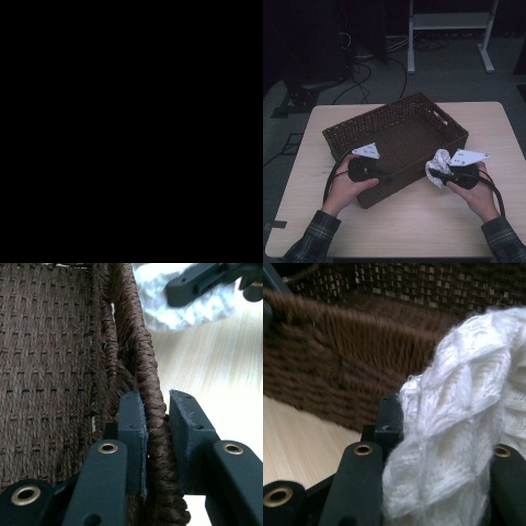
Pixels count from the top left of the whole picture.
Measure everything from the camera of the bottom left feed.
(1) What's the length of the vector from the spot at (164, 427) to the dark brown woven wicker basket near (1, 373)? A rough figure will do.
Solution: 18 centimetres.
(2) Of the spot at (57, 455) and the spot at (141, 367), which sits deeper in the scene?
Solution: The spot at (57, 455).
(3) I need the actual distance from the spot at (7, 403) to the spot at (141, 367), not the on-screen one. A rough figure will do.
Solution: 14 centimetres.
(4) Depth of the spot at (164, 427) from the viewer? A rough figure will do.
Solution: 9 centimetres.
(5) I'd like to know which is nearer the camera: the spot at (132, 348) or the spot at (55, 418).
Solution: The spot at (132, 348).
